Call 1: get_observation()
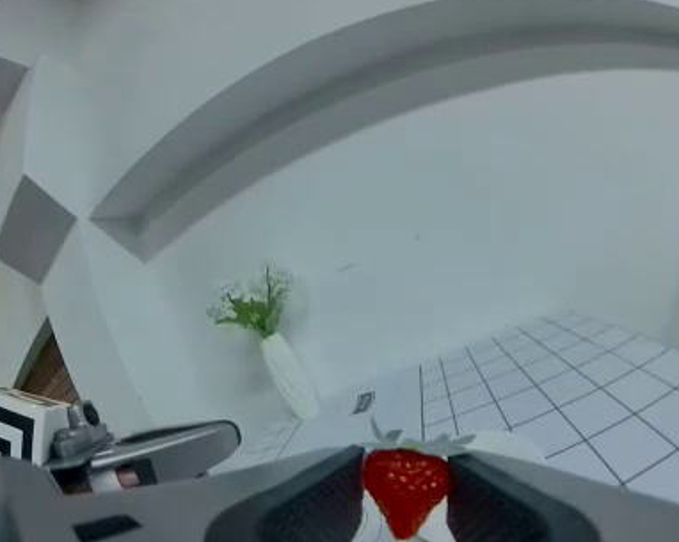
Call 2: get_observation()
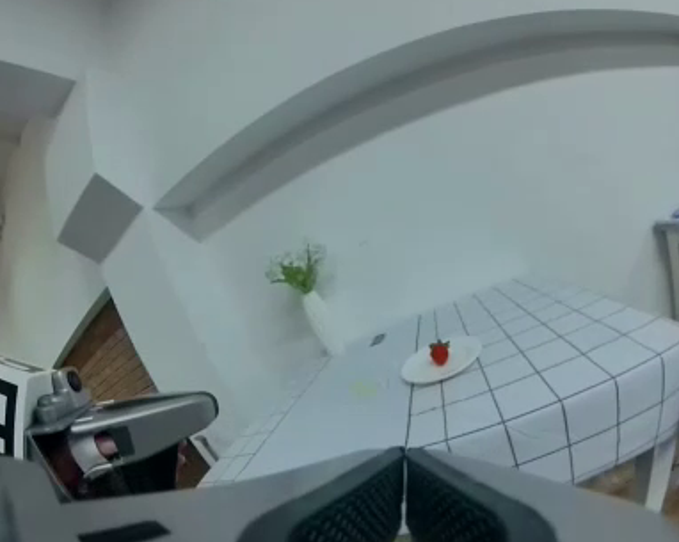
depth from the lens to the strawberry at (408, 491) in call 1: 83 millimeters
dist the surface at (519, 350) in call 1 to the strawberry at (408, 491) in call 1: 454 millimeters
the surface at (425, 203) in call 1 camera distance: 571 millimeters
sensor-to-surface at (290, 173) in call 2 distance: 885 millimeters
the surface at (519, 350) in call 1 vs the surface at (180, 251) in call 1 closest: The surface at (519, 350) in call 1
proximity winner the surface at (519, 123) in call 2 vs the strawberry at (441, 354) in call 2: The strawberry at (441, 354) in call 2
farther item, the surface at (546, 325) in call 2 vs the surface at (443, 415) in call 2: The surface at (546, 325) in call 2
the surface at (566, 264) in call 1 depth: 485 millimeters
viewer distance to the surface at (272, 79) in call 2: 709 millimeters
